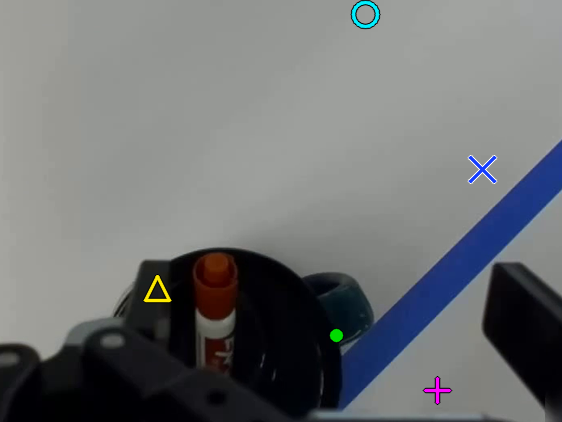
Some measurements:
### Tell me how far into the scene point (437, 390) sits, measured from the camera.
14.8 inches

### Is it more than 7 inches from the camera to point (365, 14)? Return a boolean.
true

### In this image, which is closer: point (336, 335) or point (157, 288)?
point (157, 288)

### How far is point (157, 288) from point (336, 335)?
5.6 inches

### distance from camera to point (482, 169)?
15.5 inches

